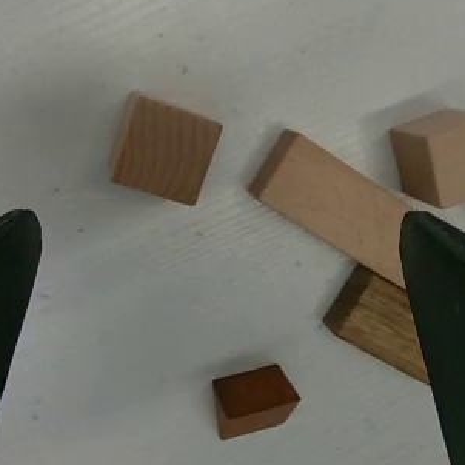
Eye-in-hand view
<question>Seen in the photo, is the reddish-brown block seen at 257,399 positioned left or right of the pale cube seen at 450,159?</question>
<answer>Left.</answer>
<question>Down or up in the picture: which way must the reddish-brown block seen at 257,399 go to end up at the pale cube seen at 450,159?</question>
<answer>Up.</answer>
<question>Is the reddish-brown block seen at 257,399 narrow enough for the jaws at an opening of 9 mm? Reply YES or NO.</question>
<answer>NO.</answer>
